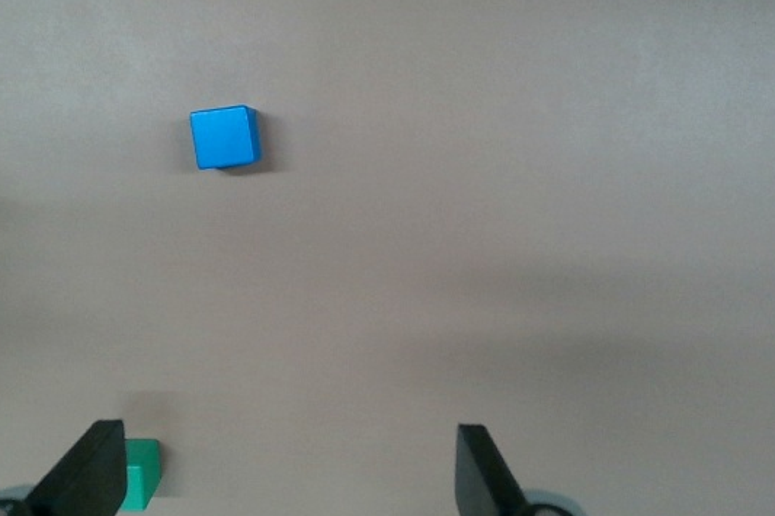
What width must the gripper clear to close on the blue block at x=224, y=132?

5.4cm

